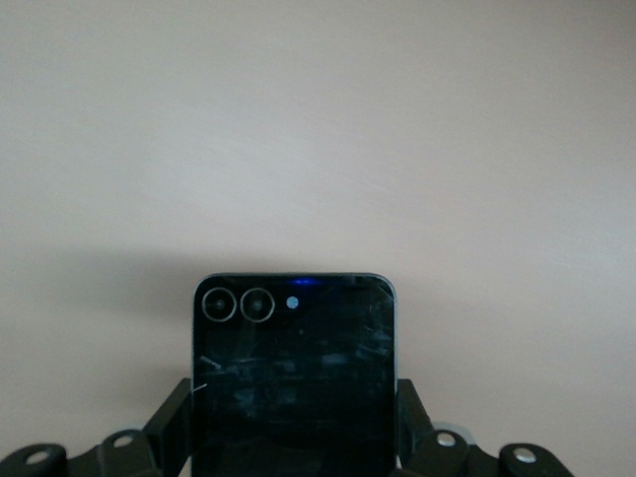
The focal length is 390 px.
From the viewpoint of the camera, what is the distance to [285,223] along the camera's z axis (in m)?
0.23

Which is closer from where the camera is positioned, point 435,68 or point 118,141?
point 118,141

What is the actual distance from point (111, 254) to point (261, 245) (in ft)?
0.27

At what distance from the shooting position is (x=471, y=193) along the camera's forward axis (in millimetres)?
246

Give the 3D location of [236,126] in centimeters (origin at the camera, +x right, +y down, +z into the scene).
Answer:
(-4.6, -6.4, 22.5)

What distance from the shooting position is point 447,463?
97 mm

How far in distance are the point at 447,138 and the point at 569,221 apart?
101 millimetres

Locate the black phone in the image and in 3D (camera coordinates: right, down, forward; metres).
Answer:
(294, 373), at (-0.008, 0.045, 0.131)

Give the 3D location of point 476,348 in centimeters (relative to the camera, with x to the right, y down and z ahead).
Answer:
(10.2, 7.1, 25.1)

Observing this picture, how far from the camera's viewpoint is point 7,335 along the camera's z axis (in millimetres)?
211

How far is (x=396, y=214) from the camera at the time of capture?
24.0 cm

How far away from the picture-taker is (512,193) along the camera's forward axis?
9.86 inches

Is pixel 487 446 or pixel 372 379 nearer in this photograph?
pixel 372 379

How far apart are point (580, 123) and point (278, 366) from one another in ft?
0.83

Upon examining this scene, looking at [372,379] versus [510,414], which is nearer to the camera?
[372,379]

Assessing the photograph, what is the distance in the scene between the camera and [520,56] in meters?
0.25

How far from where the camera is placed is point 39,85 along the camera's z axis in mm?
209

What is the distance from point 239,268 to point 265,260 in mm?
15
